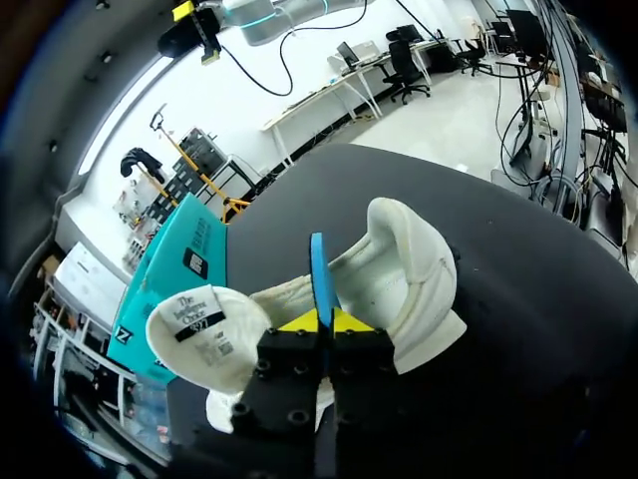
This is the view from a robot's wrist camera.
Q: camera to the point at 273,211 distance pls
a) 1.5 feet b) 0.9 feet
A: a
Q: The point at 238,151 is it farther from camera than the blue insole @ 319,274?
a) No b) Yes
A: b
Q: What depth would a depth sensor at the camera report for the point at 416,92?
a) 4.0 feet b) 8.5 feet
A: b
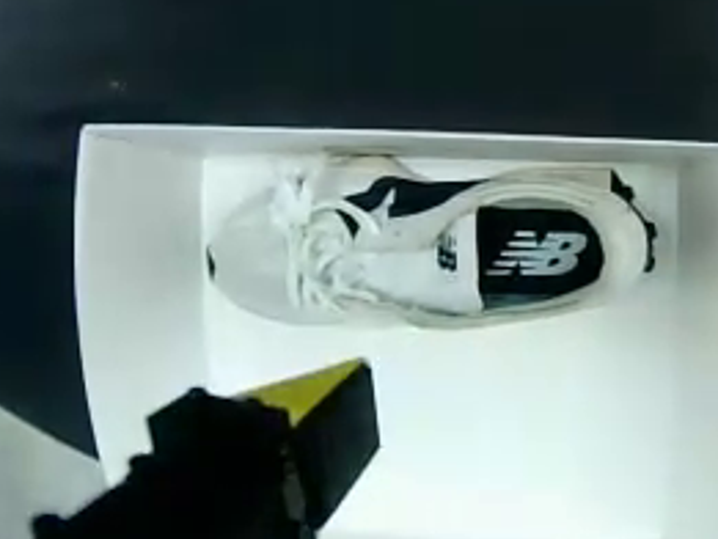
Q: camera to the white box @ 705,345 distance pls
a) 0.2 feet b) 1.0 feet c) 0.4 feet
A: b
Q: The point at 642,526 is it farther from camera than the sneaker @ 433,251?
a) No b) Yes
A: b
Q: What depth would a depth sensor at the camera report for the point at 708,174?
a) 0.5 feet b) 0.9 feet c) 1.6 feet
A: b
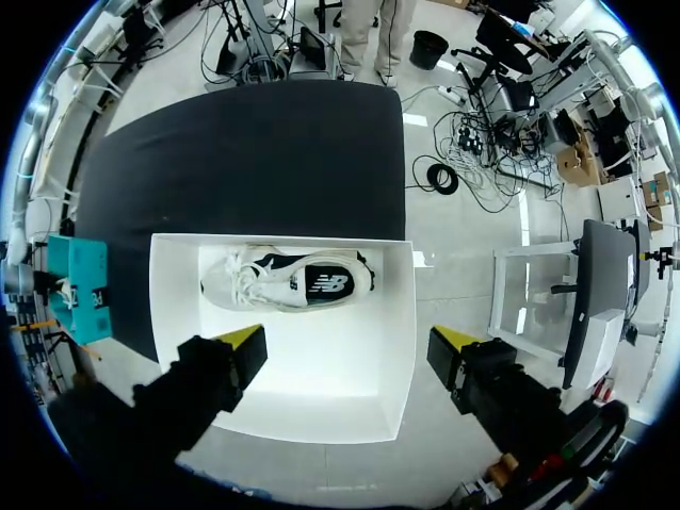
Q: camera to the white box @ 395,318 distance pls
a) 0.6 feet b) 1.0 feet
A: b
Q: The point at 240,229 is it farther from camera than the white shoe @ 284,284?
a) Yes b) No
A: a
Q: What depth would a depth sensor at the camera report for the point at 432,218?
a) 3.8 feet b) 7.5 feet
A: a
